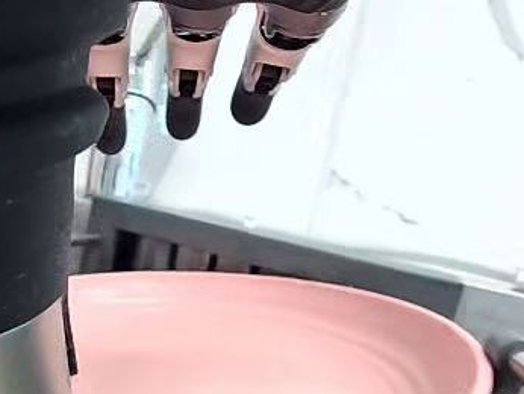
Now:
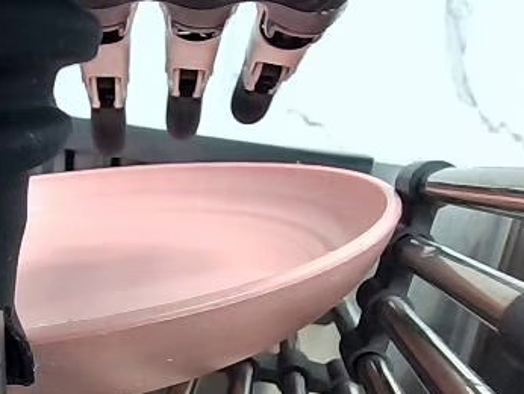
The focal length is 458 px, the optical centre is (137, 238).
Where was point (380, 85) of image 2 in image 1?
[481, 194]
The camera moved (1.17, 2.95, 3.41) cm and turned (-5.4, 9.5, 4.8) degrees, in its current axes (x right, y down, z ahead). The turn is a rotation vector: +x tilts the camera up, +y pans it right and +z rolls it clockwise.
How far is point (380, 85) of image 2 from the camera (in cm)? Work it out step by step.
In image 1: (481, 194)
Lens distortion: small
Corrected for the turn = (481, 194) rotated by (5.4, -9.5, -4.8) degrees = (373, 133)
Shift in y = 133 - 85 = 48 px
Pixels from centre = 133 - 238 = -105 px
Depth = (focal length * move down - pixels from centre * move ahead) / shift = (458 * 2.95 - (-105) * 3.41) / 48 = (1351.1 - (-358.05)) / 48 = 1709.15 / 48 = 35.6 cm
